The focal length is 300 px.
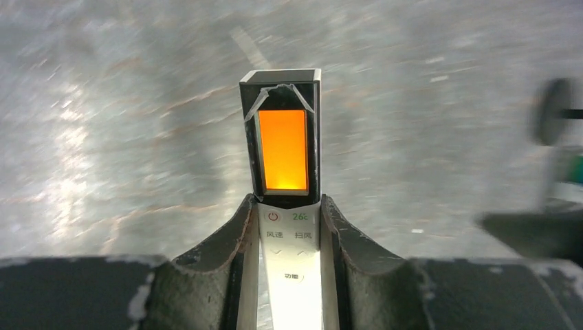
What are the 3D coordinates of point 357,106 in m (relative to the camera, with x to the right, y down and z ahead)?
(0.065, -0.062, 0.314)

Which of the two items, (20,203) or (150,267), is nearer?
(150,267)

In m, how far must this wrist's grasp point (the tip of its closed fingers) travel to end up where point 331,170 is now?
0.173

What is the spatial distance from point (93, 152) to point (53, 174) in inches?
1.11

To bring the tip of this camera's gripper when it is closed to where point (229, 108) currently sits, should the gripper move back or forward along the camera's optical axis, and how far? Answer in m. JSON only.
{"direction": "forward", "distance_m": 0.103}

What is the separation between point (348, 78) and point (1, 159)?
28.1cm

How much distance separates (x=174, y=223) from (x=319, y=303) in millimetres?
152

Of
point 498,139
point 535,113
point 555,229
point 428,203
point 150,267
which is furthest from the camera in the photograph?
point 535,113

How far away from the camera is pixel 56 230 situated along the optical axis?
0.214m

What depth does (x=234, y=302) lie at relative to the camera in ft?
0.200

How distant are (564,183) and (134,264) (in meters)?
0.758

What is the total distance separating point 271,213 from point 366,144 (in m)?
0.228

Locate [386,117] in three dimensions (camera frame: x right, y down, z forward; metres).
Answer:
(0.103, -0.055, 0.337)

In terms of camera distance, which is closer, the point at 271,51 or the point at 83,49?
the point at 83,49

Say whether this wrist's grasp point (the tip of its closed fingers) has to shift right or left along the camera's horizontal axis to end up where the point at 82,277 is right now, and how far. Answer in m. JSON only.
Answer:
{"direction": "left", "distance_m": 0.021}

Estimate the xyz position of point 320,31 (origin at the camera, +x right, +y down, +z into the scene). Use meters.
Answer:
(0.022, -0.124, 0.274)

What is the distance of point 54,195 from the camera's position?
0.684ft

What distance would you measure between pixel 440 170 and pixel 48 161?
16.60 inches

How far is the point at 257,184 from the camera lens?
0.123 metres

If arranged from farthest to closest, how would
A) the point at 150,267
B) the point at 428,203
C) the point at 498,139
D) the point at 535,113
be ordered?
the point at 535,113, the point at 498,139, the point at 428,203, the point at 150,267

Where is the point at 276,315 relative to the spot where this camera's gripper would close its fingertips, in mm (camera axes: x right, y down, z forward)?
(-9, 62, 11)

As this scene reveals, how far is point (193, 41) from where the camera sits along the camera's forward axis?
227mm

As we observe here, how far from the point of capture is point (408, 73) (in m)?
0.337

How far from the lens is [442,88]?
369 mm

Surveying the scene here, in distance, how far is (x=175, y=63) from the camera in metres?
0.225

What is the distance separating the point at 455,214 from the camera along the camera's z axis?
0.449m
